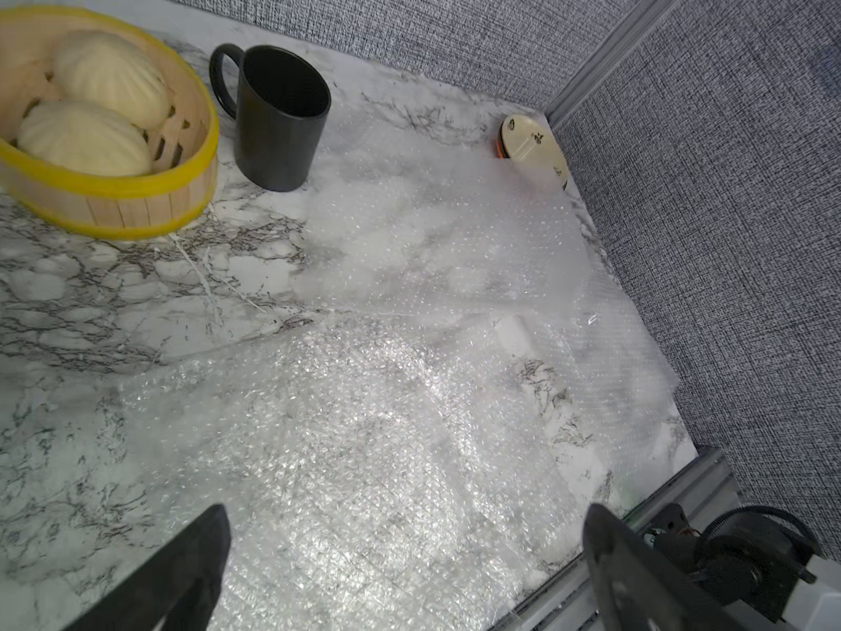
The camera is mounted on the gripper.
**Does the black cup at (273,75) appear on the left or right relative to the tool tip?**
left

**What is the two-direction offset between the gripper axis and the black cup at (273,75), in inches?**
left: 4.9 inches; up: 5.3 inches

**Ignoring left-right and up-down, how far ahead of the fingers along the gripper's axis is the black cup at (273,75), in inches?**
14.0 inches

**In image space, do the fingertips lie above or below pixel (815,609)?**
above

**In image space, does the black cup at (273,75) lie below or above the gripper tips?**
above

